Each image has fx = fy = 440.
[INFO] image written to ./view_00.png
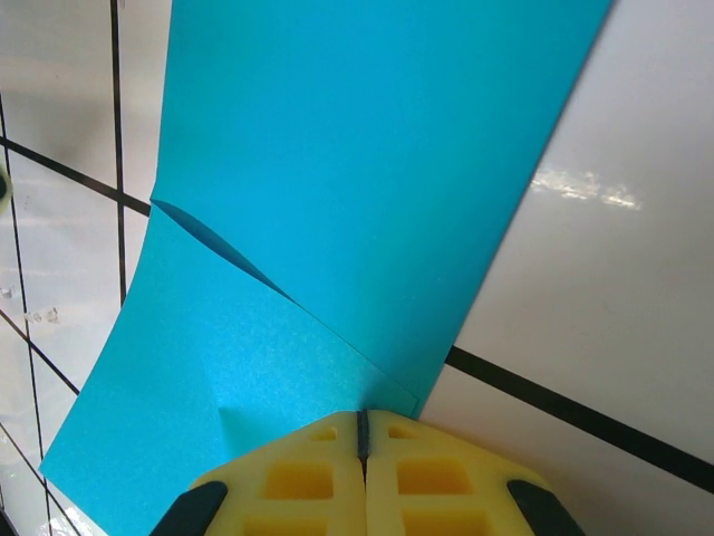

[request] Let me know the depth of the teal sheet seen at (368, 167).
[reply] Close to 0.082 metres.
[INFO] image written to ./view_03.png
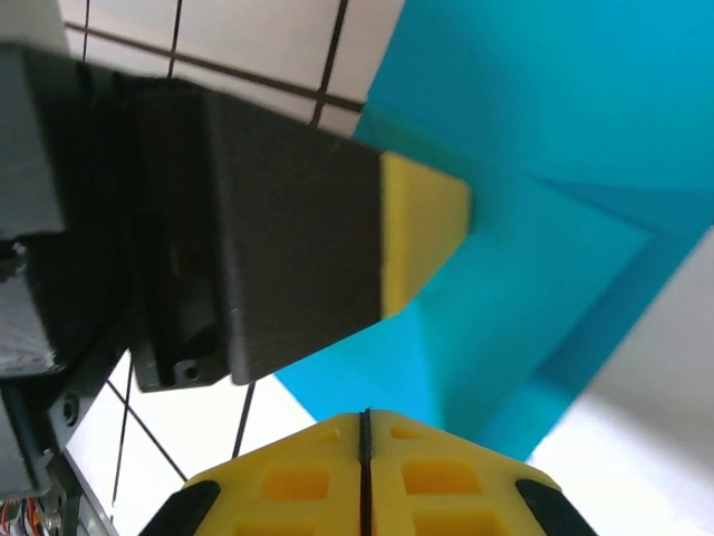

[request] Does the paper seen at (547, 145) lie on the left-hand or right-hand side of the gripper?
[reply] Right!
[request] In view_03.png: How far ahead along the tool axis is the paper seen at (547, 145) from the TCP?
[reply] I'd say 0.041 metres.
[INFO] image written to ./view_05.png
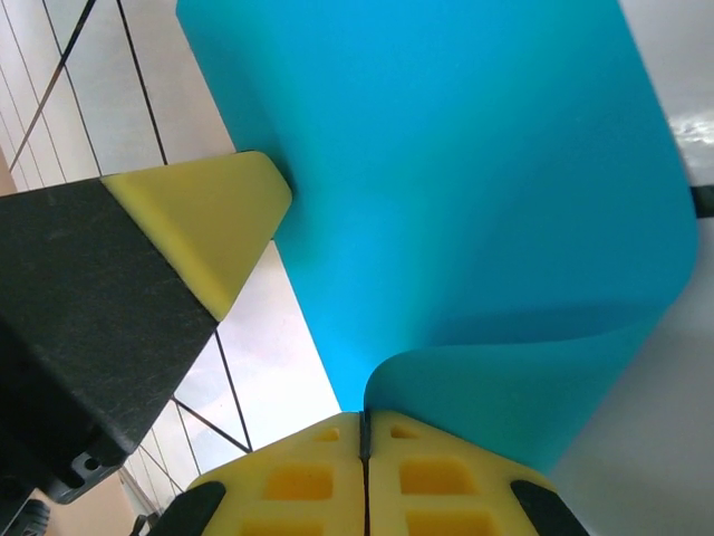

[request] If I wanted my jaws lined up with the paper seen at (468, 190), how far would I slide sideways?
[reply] 0.017 metres to the right.
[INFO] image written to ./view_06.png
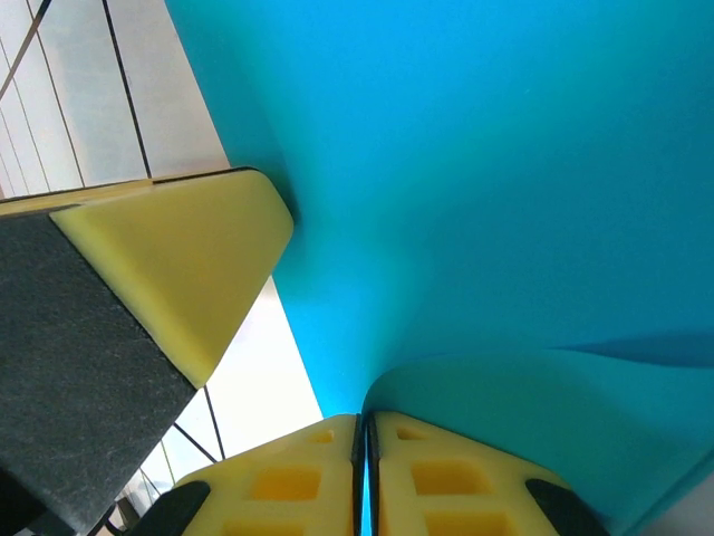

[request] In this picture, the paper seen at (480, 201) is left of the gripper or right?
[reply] Right, no doubt.
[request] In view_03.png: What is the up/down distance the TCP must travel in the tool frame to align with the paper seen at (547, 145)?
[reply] Moving 0.052 metres up aligns it.
